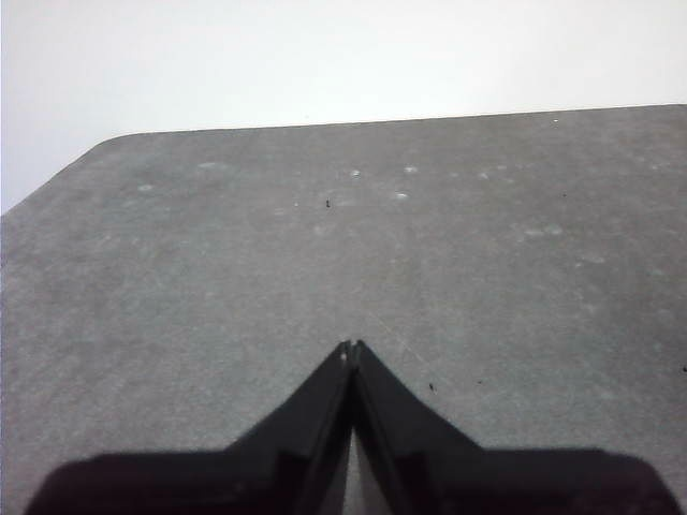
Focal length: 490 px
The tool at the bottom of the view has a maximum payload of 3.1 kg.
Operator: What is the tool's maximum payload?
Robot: 3.1 kg
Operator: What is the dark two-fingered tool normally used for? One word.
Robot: Grasping
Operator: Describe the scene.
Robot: A broad, mottled grey surface fills most of the view, with a few pale marks and tiny dark specks on it. A plain white background is visible beyond its far edge. Two dark, blurry gripper fingers come in from the bottom, and nothing else is set out on the surface.
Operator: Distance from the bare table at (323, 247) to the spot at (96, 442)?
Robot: 22.1 centimeters
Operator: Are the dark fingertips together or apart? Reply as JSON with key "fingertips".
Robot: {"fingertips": "together"}
